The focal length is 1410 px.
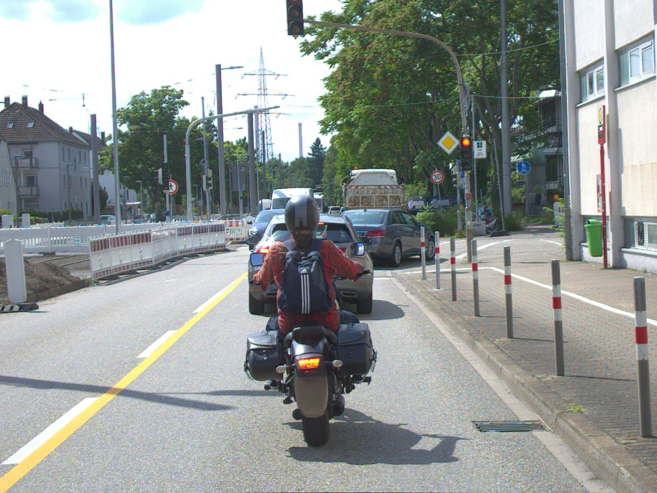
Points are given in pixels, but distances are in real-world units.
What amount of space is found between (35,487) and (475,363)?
262 inches

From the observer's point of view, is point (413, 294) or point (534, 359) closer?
point (534, 359)

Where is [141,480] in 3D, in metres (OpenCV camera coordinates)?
(-1.08, 1.35, 8.18)

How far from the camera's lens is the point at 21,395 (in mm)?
12290

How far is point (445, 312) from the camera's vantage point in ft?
66.6

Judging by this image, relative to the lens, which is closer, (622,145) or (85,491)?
(85,491)

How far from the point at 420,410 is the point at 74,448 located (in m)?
2.95

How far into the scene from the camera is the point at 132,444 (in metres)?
9.30

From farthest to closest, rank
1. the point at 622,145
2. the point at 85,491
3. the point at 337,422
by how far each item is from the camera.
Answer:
the point at 622,145 > the point at 337,422 > the point at 85,491

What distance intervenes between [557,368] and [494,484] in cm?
444

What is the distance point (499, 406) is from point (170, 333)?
706 cm

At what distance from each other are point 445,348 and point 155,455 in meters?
6.90

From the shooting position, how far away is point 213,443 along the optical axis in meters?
9.46

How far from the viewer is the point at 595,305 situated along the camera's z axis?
18.9 m

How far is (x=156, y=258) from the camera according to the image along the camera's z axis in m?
37.8

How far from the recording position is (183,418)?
1061cm

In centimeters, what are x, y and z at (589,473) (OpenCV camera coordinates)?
(156, 134, 838)

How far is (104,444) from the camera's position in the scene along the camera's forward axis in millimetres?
9419

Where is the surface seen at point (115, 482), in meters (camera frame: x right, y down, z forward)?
(-1.22, 1.35, 8.09)

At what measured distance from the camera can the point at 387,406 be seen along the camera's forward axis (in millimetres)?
11174

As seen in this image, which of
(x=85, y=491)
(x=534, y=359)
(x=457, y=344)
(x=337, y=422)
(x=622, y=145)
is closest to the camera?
(x=85, y=491)

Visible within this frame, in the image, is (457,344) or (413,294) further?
(413,294)

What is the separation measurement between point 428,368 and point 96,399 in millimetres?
3485
